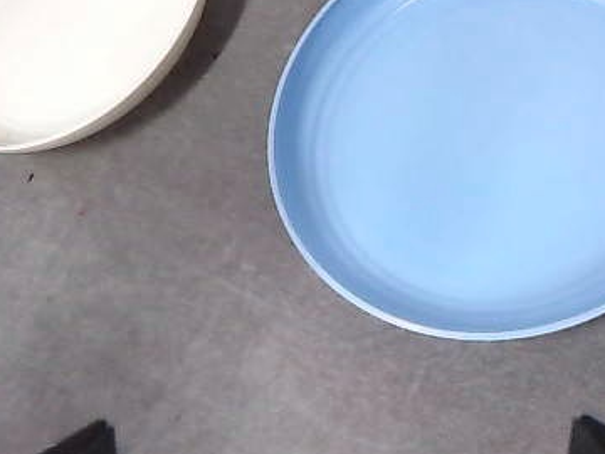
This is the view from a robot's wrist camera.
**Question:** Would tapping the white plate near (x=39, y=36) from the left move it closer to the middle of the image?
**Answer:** yes

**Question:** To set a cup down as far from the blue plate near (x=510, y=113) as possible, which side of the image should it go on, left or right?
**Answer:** left

